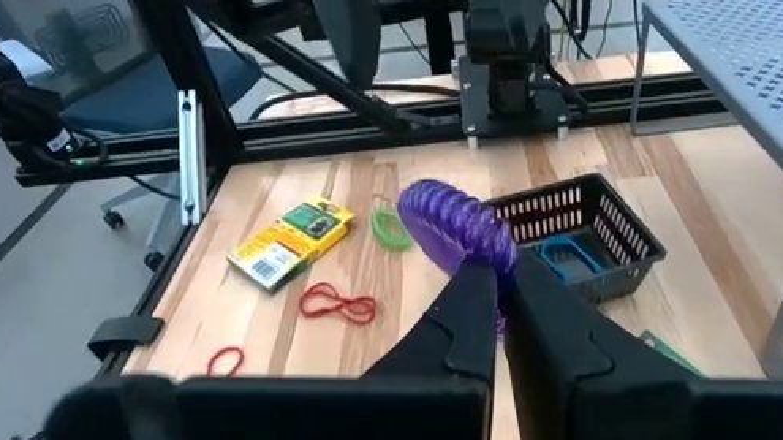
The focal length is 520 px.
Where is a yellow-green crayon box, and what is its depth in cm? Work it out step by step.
Location: (280, 249)
Edge pixels: (249, 274), (337, 205)
Apparent size = sqrt((337 - 249)^2 + (274 - 205)^2) = 112 px
True size: about 11.1 cm
Distance = focal length * true size / apparent size = 520 * 11.1 / 112 = 51.5 cm
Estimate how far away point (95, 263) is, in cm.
188.8
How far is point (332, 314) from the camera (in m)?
0.445
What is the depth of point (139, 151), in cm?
68.7
